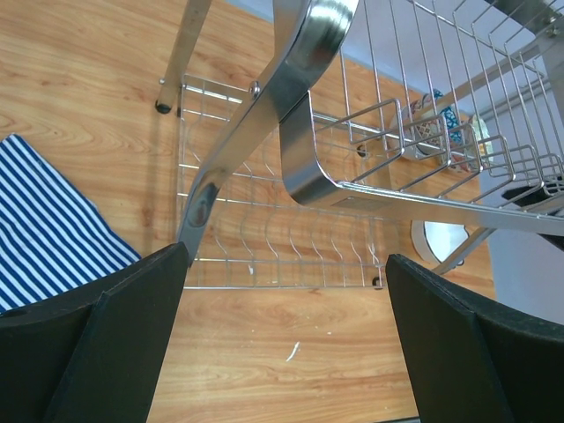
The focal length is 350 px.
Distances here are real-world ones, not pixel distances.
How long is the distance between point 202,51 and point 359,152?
344mm

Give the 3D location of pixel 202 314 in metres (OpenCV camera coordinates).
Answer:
(-0.115, 0.135, 0.465)

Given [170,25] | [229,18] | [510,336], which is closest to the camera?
[510,336]

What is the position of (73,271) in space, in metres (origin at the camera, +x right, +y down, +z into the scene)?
(-0.246, 0.066, 0.391)

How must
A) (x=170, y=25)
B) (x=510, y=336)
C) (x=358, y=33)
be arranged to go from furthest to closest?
(x=358, y=33) > (x=170, y=25) > (x=510, y=336)

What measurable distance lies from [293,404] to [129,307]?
47.2 centimetres

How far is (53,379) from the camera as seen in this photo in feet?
0.221

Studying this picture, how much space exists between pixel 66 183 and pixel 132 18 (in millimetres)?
290

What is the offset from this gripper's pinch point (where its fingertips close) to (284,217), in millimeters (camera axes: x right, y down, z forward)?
(-5, -14, 419)

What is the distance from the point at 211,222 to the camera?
1.657ft

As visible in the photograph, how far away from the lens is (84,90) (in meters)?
0.462

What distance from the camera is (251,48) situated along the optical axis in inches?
24.63

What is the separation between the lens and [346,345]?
0.566 metres

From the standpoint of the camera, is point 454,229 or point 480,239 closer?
point 480,239

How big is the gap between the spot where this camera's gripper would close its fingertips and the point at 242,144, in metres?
0.075

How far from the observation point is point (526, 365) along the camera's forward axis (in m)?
0.062

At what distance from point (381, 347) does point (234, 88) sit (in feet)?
1.682

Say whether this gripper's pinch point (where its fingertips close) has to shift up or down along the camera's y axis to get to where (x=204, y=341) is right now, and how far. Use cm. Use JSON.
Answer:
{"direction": "down", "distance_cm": 15.1}

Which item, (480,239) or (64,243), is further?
(480,239)

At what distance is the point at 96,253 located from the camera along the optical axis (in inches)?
16.08

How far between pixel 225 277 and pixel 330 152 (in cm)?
31.4

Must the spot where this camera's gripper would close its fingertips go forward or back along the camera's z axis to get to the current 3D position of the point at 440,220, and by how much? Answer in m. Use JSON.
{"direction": "forward", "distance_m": 0.057}

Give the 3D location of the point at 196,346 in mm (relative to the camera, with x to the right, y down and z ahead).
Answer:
(-119, 174, 451)

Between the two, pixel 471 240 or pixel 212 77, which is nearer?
pixel 471 240

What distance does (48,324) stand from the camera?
2.59 inches

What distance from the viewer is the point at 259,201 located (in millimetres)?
554

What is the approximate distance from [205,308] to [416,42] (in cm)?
69.0
